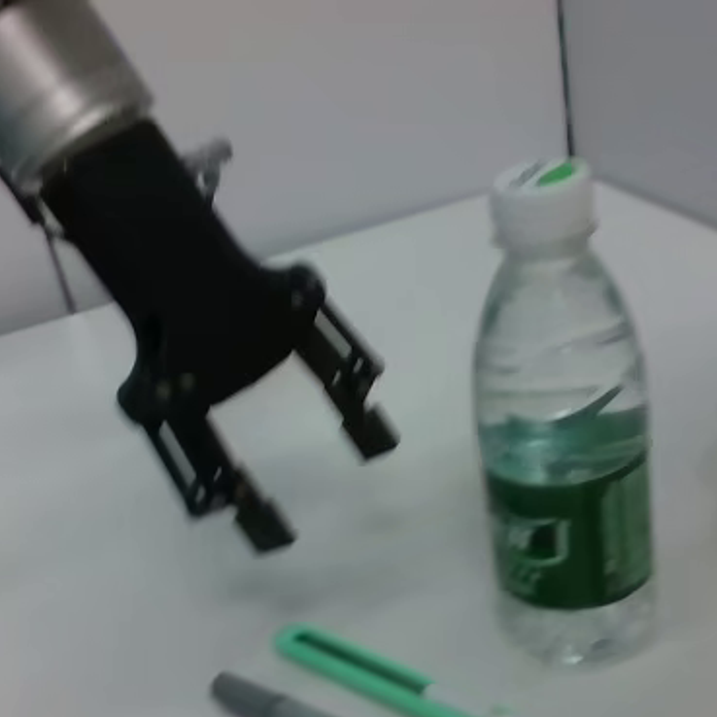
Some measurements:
[request] Can you estimate how wide the bottle near (558,358) actually is?
[reply] about 57 millimeters
[request] What's the biggest dimension of the bottle near (558,358)?
[reply] about 180 millimeters
